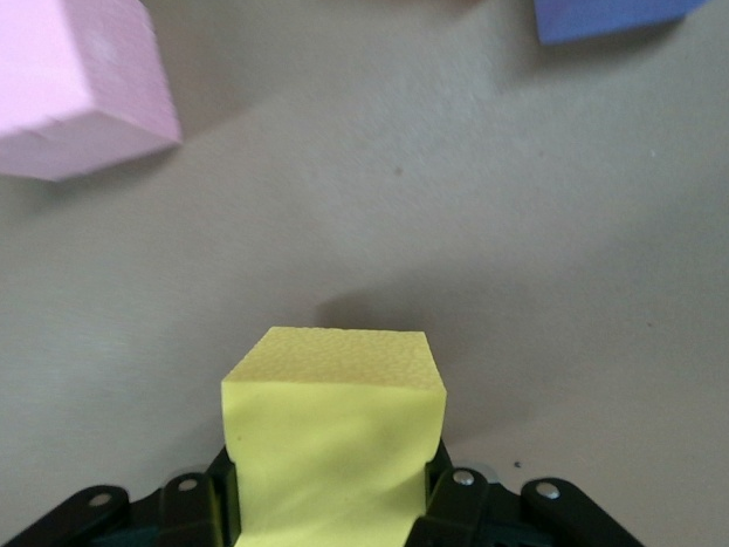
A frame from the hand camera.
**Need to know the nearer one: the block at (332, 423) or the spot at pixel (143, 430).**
The block at (332, 423) is closer.

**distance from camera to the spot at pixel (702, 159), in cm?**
Looks like 18.4 centimetres.

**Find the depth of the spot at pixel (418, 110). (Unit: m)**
The camera is 0.189 metres from the spot at pixel (418, 110).

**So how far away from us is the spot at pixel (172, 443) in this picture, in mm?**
The camera is 210 millimetres from the spot at pixel (172, 443).

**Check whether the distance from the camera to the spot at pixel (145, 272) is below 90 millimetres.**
No

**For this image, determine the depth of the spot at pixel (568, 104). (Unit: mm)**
I'd say 185 millimetres.

